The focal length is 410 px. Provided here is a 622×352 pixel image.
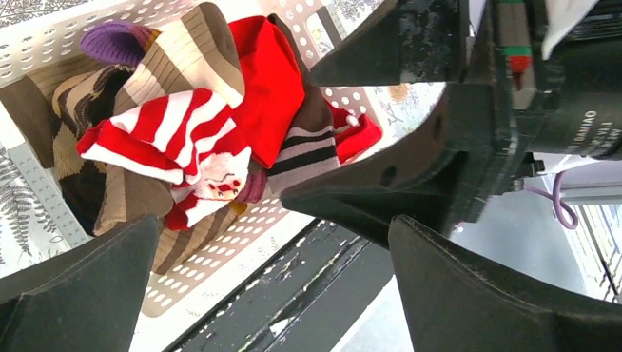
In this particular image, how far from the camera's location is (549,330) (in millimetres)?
65

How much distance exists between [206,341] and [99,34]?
0.273 metres

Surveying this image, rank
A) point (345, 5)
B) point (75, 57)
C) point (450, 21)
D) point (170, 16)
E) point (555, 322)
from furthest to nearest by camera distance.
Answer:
point (345, 5) → point (170, 16) → point (75, 57) → point (450, 21) → point (555, 322)

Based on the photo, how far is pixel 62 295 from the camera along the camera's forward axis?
0.262ft

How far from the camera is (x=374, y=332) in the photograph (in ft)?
1.601

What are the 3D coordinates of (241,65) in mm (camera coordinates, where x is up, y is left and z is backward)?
(94, 60, -341)

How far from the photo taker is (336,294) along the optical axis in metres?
0.460

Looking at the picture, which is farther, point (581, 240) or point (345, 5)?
point (581, 240)

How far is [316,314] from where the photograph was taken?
1.445 feet

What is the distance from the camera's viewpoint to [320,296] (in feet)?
1.466

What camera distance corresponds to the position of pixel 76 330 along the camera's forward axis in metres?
0.086

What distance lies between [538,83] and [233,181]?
0.249 metres

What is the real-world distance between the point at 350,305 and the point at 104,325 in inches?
15.68

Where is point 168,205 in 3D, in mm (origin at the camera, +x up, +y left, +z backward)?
(-20, 98, -274)

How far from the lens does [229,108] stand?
0.314m

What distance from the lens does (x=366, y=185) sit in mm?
159

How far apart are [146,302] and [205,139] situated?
13.0cm

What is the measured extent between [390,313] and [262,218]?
24.2 cm

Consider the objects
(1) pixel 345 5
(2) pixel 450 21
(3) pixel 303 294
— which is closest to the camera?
(2) pixel 450 21

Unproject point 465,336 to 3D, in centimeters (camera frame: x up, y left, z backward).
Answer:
(-3.5, -3.4, -9.2)

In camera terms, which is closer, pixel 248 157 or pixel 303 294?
pixel 248 157

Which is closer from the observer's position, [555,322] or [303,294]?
[555,322]

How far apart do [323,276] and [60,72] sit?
0.323 m
